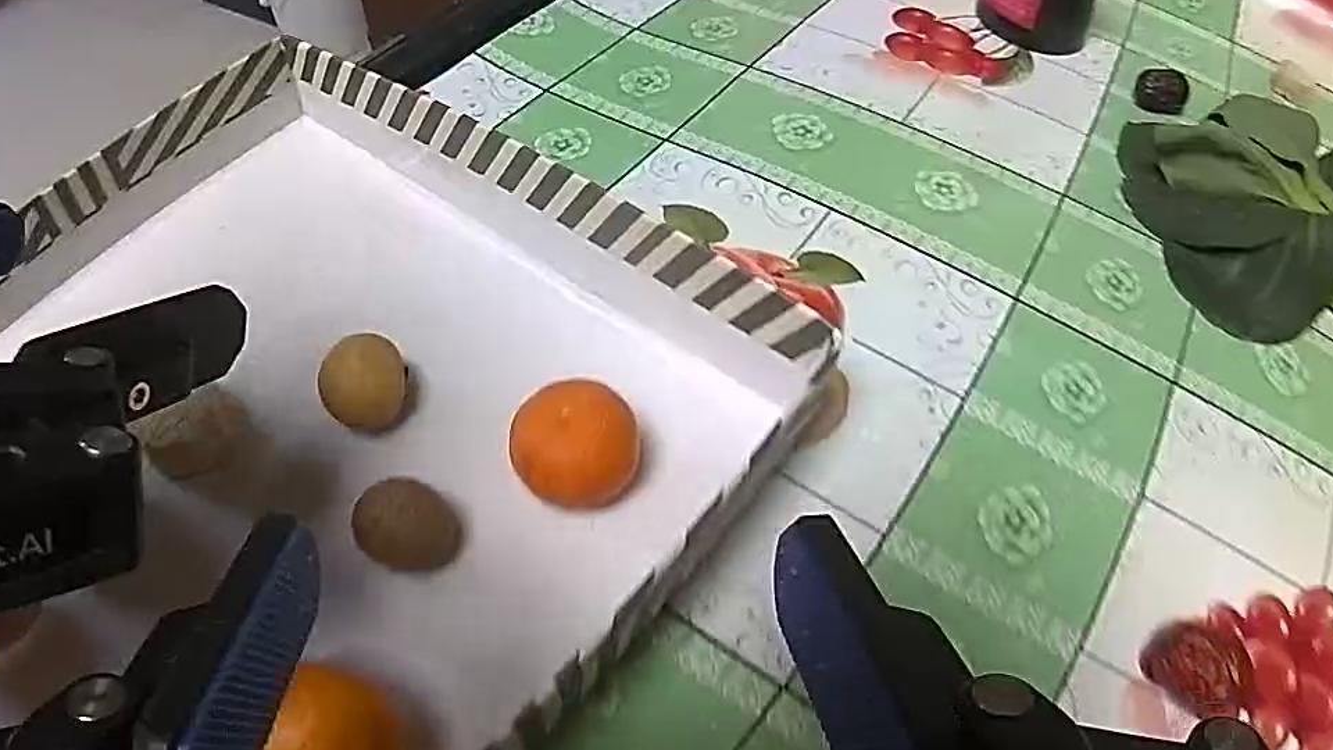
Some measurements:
Query: If this photo were placed immediately to the left of another photo, would the brown fruit located at (407,525) be closer to the join than to this photo's outer edge?
1. yes 2. no
Result: 2
Query: Between saying the brown fruit located at (407,525) is on the photo's right and saying it is on the photo's left, which is accurate, the second or the first?
1. the first 2. the second
Result: 2
